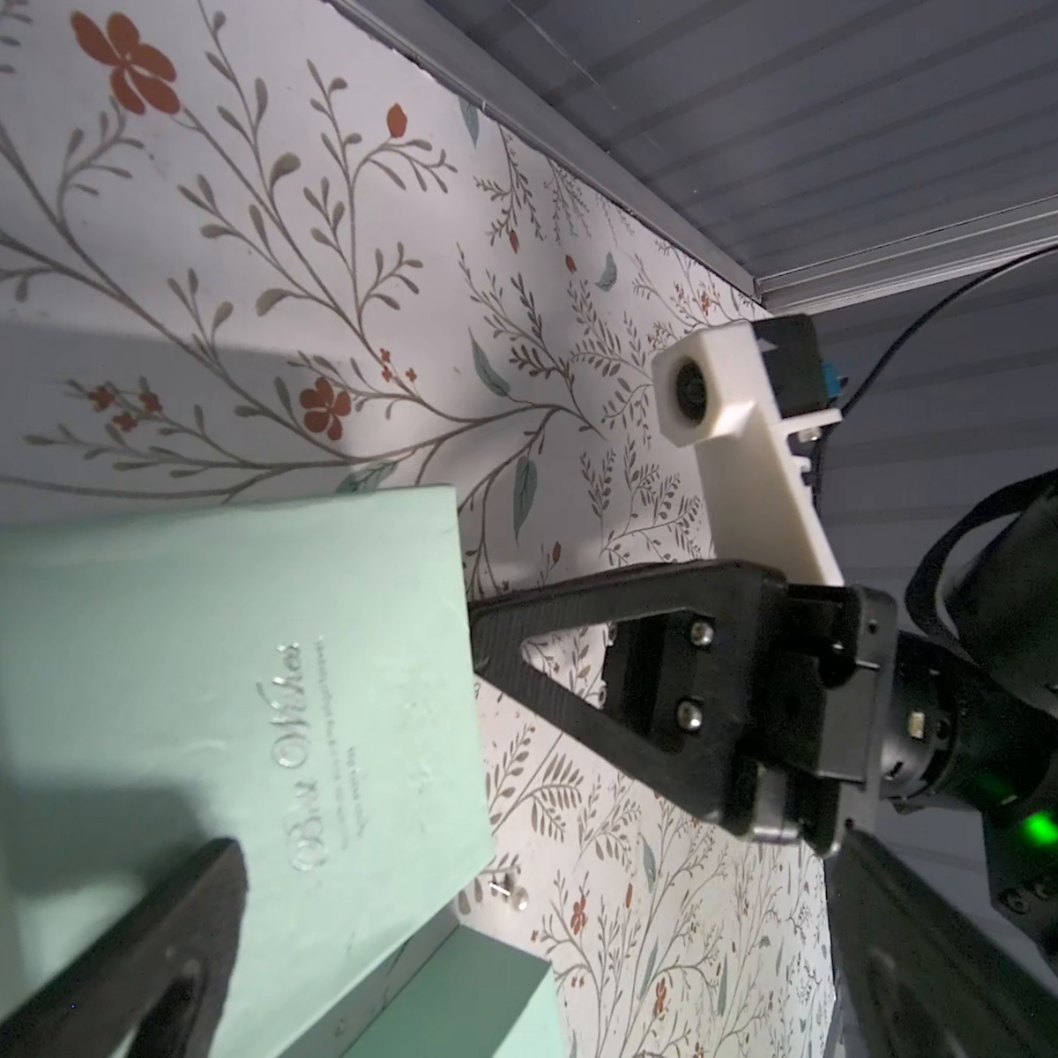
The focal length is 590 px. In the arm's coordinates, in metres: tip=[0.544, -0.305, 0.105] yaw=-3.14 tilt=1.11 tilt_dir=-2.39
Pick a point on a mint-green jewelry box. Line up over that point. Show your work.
Mint-green jewelry box: at (191, 677)
Spot straight below the gripper: (361, 823)
Gap right in the picture ≈ -0.036 m
Gap up in the picture ≈ 0.028 m
Picture right, in the arm's axes = (cos(yaw), sin(yaw)) = (cos(-3.14), sin(-3.14)) = (-1.000, -0.002)
Picture up, in the arm's axes = (-sin(yaw), cos(yaw)) = (0.002, -1.000)
Move = gap right × picture right + gap up × picture up = -0.036 × (-1.000, -0.002) + 0.028 × (0.002, -1.000) = (0.036, -0.028) m
Goal = tip + move = (0.544, -0.305) + (0.036, -0.028) = (0.580, -0.333) m
Distance to move = √(0.036² + (-0.028)²) = 0.046 m
Lined up before the move (within 0.02 m)? 0.046 ≥ 0.02, so no
